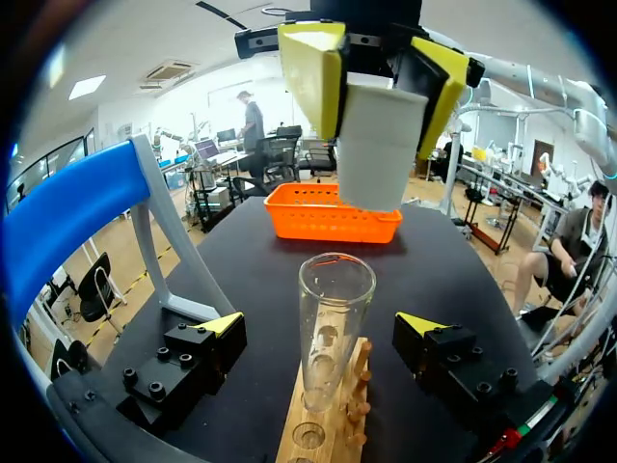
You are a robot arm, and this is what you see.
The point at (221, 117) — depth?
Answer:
4.586 metres
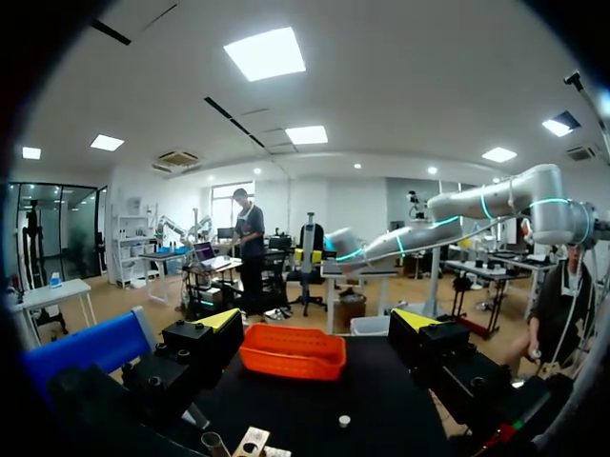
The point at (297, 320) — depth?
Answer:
2.398 metres
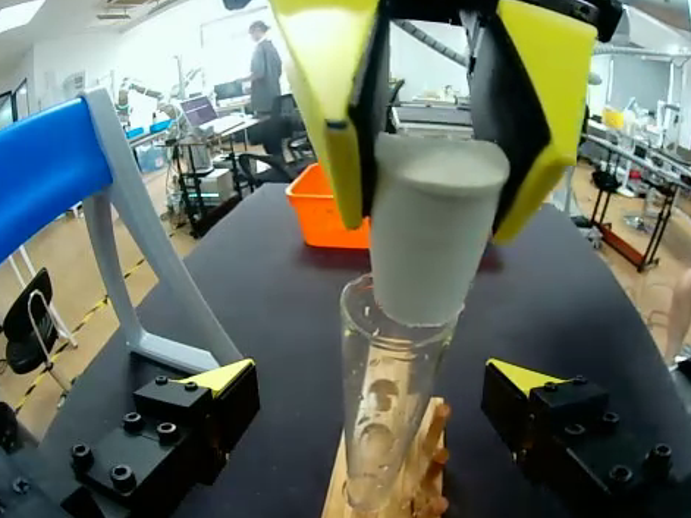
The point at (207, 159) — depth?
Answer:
2.574 metres
